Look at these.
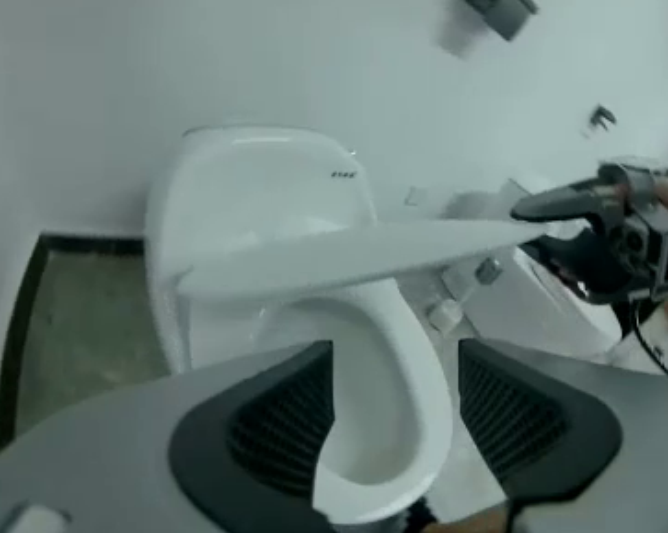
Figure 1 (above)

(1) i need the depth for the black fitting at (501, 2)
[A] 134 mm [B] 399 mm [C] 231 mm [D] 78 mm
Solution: B
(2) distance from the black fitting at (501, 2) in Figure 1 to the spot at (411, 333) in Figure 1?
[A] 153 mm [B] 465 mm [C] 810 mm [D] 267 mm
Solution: C
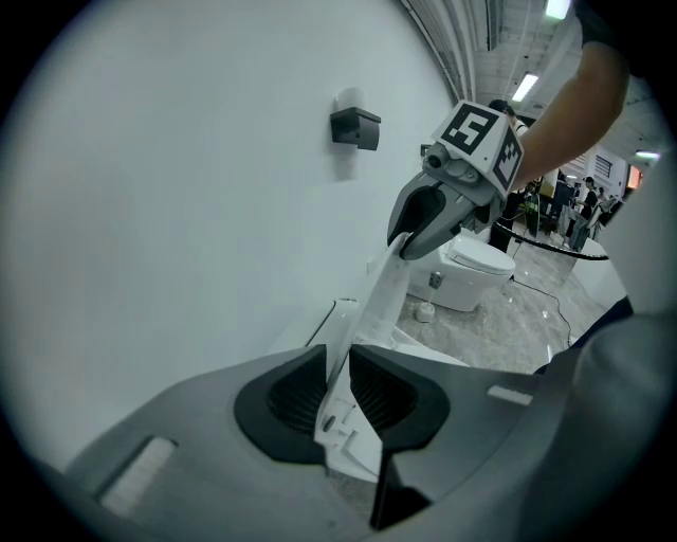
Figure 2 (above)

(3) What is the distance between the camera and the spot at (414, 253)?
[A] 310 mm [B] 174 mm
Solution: B
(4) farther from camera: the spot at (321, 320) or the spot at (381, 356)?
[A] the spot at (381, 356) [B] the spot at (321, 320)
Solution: B
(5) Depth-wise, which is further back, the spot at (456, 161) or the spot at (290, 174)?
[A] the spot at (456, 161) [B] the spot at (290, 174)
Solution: B
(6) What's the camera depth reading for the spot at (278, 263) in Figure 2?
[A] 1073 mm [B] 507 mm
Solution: B
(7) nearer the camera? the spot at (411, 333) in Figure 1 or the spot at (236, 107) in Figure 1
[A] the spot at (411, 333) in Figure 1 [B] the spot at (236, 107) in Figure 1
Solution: A
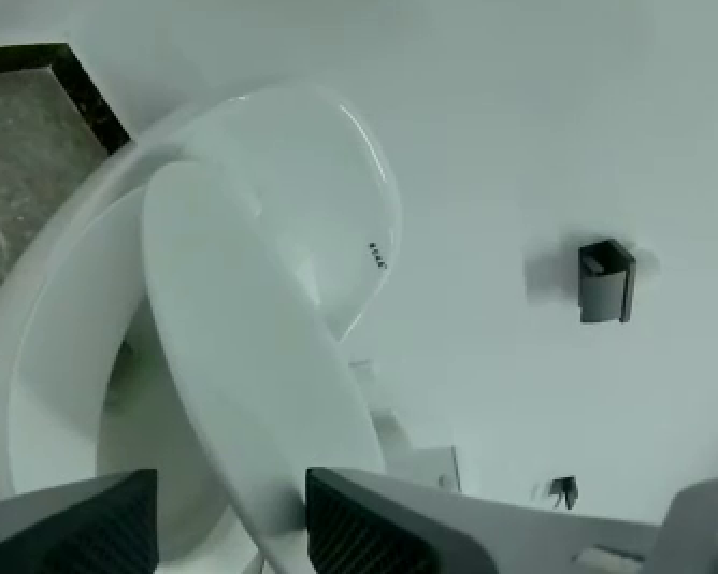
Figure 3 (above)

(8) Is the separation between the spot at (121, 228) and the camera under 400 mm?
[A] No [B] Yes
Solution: B
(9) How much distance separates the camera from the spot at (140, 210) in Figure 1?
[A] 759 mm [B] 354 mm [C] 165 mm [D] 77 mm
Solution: A
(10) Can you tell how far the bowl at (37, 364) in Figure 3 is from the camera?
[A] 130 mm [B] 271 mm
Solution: A
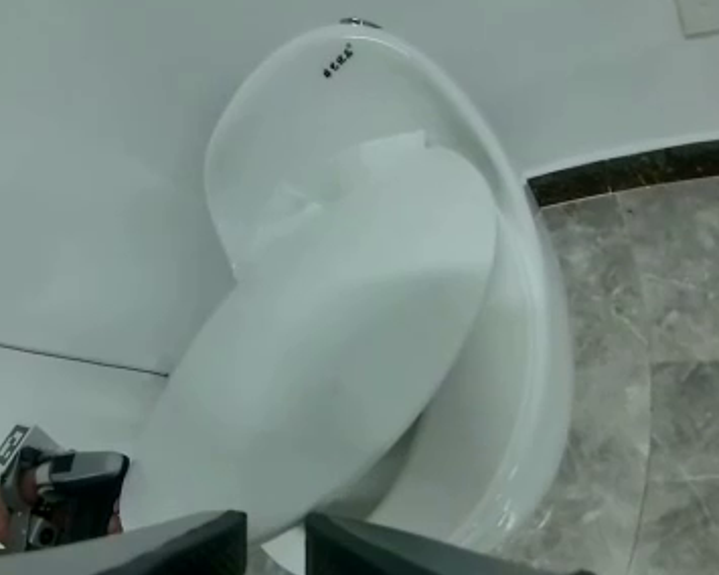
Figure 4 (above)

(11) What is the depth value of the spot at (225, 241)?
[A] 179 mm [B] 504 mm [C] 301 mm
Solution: B
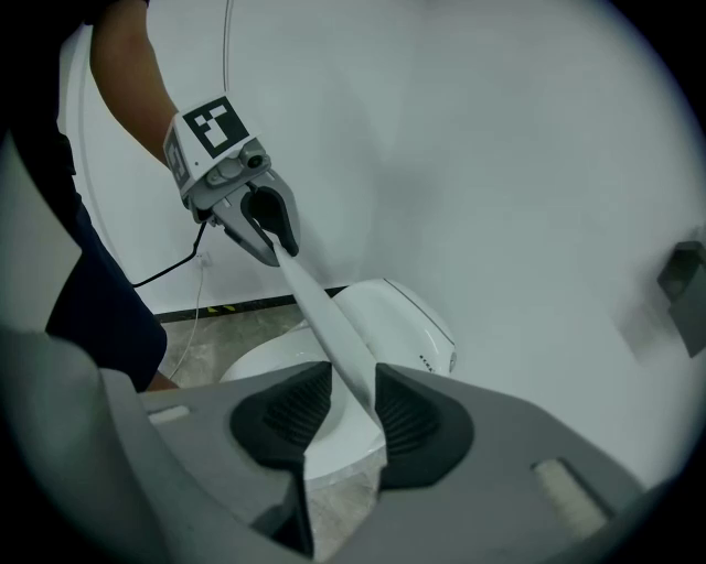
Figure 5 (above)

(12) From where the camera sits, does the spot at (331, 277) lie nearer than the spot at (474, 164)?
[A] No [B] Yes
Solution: A
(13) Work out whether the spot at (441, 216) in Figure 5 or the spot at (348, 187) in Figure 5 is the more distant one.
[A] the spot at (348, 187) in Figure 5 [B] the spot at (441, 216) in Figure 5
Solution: A
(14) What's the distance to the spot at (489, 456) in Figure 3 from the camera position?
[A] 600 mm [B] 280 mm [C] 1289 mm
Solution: C
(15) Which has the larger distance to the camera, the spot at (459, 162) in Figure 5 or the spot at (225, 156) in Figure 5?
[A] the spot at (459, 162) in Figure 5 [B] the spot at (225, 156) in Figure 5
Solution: A
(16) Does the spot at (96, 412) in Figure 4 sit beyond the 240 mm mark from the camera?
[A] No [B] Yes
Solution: B
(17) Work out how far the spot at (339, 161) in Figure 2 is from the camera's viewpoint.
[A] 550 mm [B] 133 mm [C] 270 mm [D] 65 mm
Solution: A
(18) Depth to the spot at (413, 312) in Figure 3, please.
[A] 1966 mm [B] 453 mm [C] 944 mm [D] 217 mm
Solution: C
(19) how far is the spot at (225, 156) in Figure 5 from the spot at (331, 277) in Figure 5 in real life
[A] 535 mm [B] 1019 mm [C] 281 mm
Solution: B
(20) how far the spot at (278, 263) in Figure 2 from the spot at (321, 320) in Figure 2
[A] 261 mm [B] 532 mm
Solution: A
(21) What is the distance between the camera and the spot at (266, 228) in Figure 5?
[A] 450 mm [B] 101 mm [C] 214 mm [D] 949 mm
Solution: C
